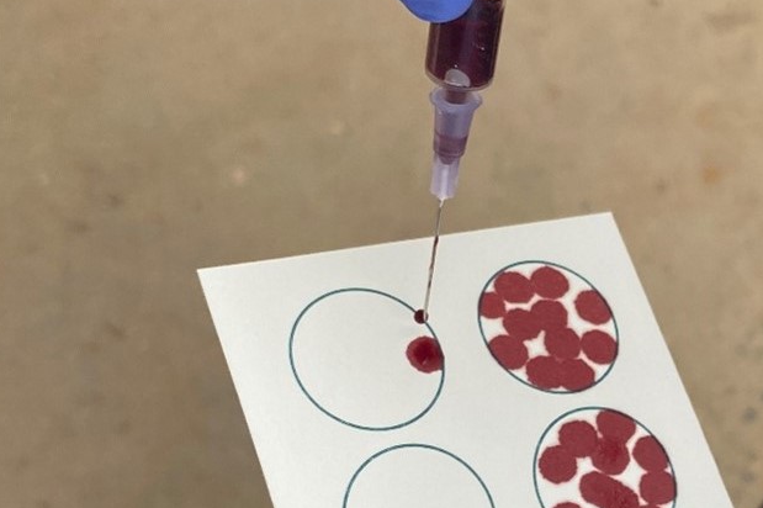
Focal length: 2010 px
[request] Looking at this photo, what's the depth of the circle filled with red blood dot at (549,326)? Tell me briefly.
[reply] Around 30.8 cm.
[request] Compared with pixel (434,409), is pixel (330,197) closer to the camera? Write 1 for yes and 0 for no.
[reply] 0
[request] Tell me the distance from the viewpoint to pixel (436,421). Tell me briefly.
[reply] Somewhere near 29.4 cm.
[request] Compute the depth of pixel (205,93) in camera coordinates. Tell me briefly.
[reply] That's 40.8 cm.
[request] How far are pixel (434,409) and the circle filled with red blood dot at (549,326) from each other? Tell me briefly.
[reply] It's about 2.3 cm.
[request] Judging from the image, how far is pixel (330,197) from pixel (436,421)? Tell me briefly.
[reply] About 11.6 cm.
